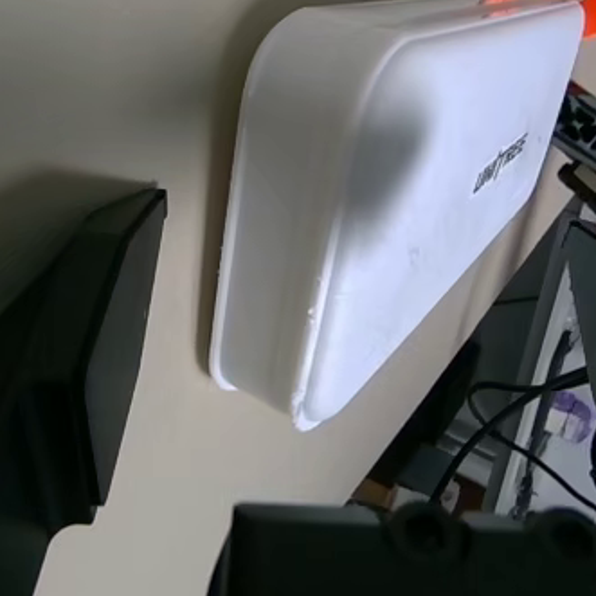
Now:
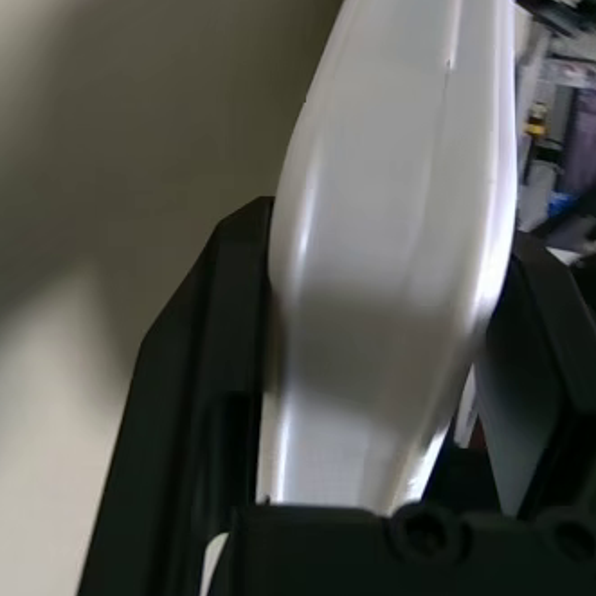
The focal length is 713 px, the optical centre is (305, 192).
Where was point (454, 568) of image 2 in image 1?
on the gripper
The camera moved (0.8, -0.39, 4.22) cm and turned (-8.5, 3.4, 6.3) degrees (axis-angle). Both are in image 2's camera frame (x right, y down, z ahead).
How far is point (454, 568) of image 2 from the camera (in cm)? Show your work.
Match in image 1: it moves with the camera, so can't triangulate
Depth ~ 5.9 cm
